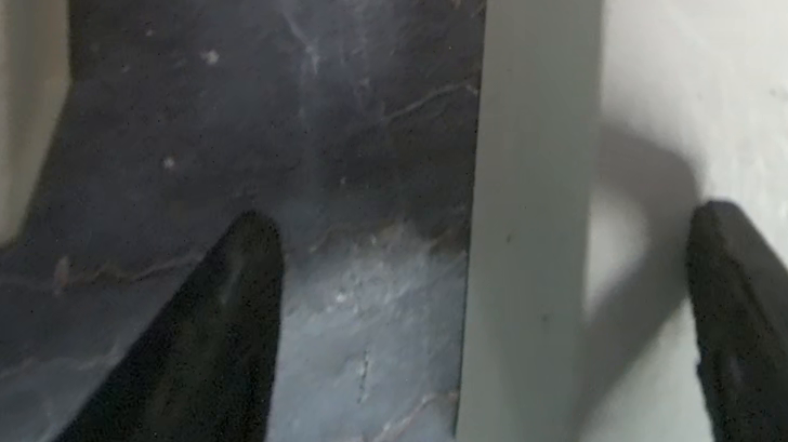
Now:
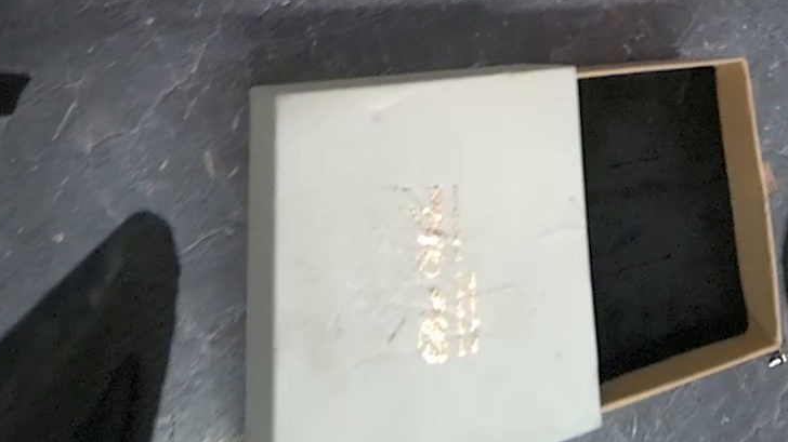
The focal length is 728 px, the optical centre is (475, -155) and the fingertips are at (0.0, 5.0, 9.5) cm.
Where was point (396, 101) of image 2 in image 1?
out of view
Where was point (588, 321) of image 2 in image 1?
out of view
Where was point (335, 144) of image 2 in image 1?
[700, 1]
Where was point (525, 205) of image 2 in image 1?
out of view
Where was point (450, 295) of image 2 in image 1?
out of view
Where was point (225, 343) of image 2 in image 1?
[451, 255]
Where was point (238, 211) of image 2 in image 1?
[481, 64]
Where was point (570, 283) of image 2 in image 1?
out of view
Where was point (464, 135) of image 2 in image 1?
out of view
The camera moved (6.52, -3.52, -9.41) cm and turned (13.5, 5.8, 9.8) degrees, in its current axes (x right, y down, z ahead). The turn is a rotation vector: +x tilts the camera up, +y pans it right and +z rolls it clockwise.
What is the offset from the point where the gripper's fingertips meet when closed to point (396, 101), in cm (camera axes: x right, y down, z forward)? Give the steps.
Match in image 1: out of view, so can't triangulate
Estimated depth ≈ 19.8 cm
Right of the camera ≈ -2.2 cm
Down from the camera ≈ 6.5 cm
Offset = (right, down, depth) - fingertips = (-2.2, 6.5, 19.8) - (0.0, 5.0, 9.5) = (-2.2, 1.5, 10.3) cm
Between the fingers? no
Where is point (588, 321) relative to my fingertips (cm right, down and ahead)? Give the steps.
Match in image 1: out of view, so can't triangulate
Estimated depth ≈ 20.9 cm
Right of the camera ≈ 3.2 cm
Down from the camera ≈ 12.9 cm
Offset = (right, down, depth) - fingertips = (3.2, 12.9, 20.9) - (0.0, 5.0, 9.5) = (3.2, 7.9, 11.4) cm
Between the fingers? no
